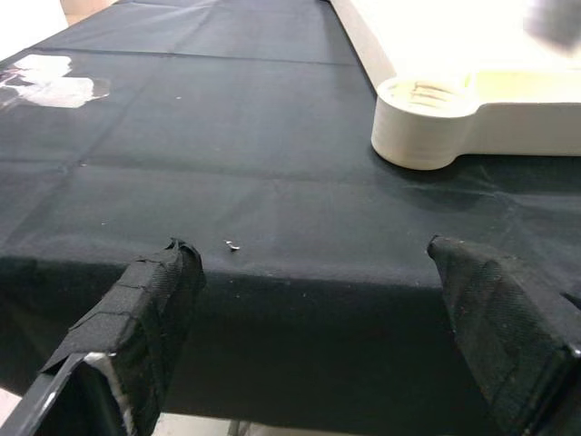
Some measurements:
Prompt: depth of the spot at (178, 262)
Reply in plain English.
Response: Looks like 0.085 meters.

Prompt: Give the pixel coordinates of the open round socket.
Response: (422, 123)

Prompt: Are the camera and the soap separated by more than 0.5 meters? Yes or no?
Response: I'd need a view that shows the soap, and this one doesn't.

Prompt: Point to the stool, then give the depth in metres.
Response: I don't see the stool anywhere in the frame.

